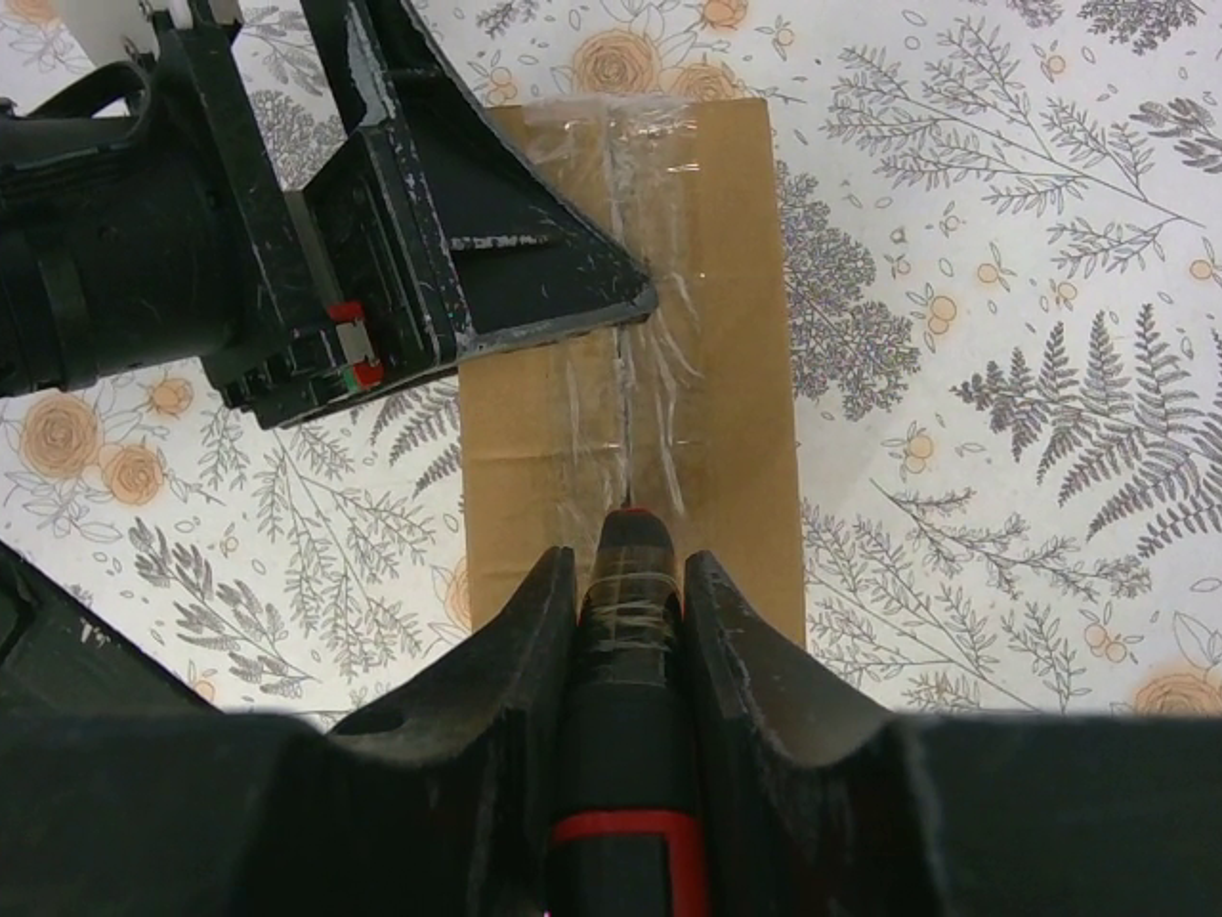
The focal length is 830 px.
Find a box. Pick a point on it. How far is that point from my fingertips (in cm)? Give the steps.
Where the fingertips would meet: pixel (631, 569), depth ≈ 14.9 cm
Box: pixel (648, 405), depth ≈ 23.5 cm
Ahead = object depth - fingertip depth = 23.5 - 14.9 = 8.6 cm
Right of the fingertips ≈ 0.4 cm
Down from the fingertips ≈ -3.6 cm
Total distance = √(ahead² + right² + down²) = √(8.6² + 0.4² + (-3.6)²) = 9.3 cm
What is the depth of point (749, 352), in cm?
23.8
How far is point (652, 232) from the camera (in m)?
0.240
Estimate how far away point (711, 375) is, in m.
0.237
